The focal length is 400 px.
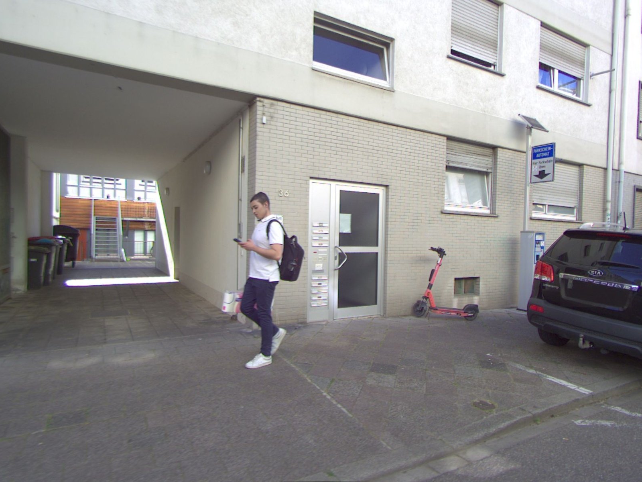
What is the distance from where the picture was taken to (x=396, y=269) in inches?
274

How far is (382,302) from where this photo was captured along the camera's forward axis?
6.81 meters

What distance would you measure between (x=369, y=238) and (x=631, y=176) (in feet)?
29.0

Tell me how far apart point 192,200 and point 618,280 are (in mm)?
7810

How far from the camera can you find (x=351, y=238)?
25.8 feet

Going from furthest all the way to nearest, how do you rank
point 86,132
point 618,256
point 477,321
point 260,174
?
point 86,132, point 477,321, point 260,174, point 618,256

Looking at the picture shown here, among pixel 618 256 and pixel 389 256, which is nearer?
pixel 618 256

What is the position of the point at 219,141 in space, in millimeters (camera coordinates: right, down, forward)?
(-1825, -1725, 7146)

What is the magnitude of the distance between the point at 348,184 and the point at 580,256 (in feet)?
11.1

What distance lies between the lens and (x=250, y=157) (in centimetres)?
563

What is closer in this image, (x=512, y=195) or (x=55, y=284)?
(x=512, y=195)

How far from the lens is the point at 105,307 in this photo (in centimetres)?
680

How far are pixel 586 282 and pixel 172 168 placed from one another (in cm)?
1019

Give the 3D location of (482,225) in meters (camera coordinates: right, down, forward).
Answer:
(3.31, -0.31, 8.03)

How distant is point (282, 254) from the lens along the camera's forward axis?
418 cm

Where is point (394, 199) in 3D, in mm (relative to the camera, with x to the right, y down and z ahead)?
(1269, -690, 6830)

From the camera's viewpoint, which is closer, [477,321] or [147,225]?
[477,321]

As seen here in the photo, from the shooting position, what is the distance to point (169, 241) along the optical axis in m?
11.7

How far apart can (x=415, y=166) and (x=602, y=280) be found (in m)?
3.52

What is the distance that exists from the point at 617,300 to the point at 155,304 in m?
6.86

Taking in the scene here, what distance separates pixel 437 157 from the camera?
732cm

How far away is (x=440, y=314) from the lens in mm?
7175

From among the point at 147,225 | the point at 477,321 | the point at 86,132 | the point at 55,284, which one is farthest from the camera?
the point at 147,225
